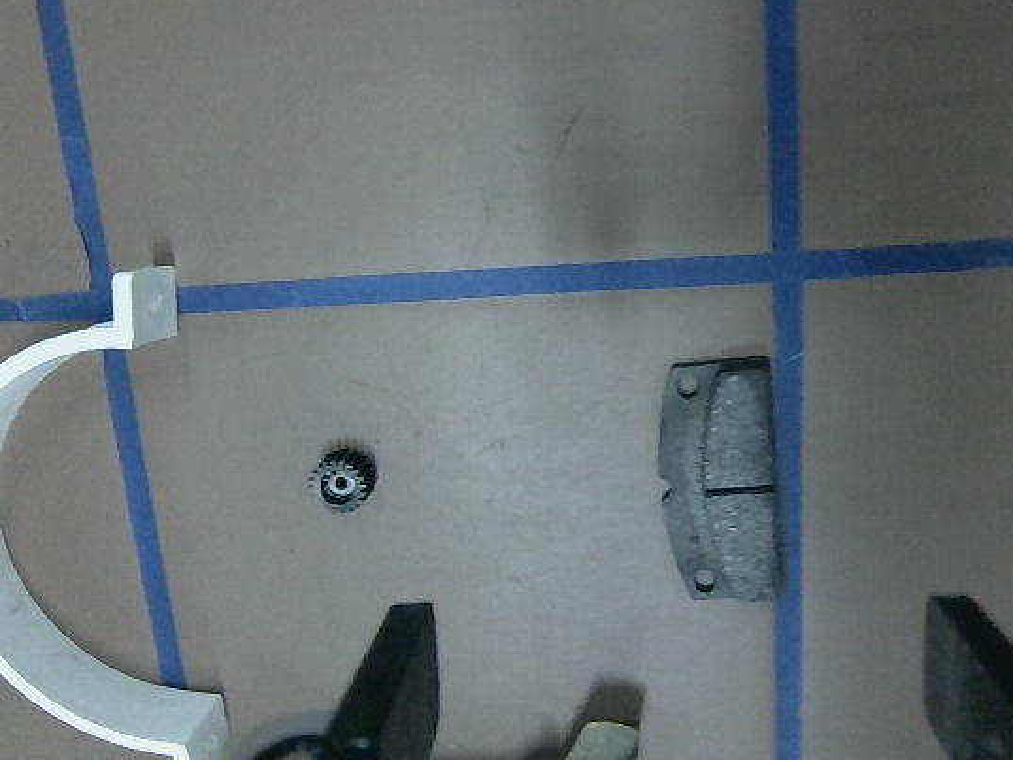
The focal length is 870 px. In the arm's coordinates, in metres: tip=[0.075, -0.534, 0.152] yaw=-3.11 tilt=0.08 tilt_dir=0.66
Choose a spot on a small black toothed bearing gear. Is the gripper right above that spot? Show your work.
Small black toothed bearing gear: pixel (342, 478)
Spot straight below the gripper: (675, 398)
Error right in the picture: about -0.126 m
Error up in the picture: about -0.030 m
Picture right, in the arm's axes = (cos(yaw), sin(yaw)) = (cos(-3.11), sin(-3.11)) = (-1.000, -0.032)
Picture up, in the arm's axes = (-sin(yaw), cos(yaw)) = (0.032, -1.000)
Move = error right * picture right + error up * picture up = -0.126 * (-1.000, -0.032) + (-0.030) * (0.032, -1.000) = (0.125, 0.034) m
Goal = tip + move = (0.075, -0.534) + (0.125, 0.034) = (0.200, -0.500) m
Length of the move = sqrt(0.125^2 + 0.034^2) = 0.130 m
Lined up (within 0.02 m)? 0.130 >= 0.02, so no
